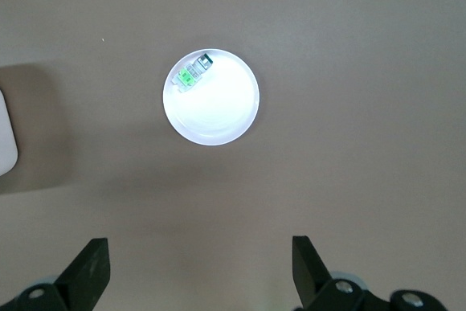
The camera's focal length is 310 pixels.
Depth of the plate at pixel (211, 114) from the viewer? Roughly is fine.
I'd estimate 62cm.
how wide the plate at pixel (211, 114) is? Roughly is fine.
Around 18cm, I'd say.
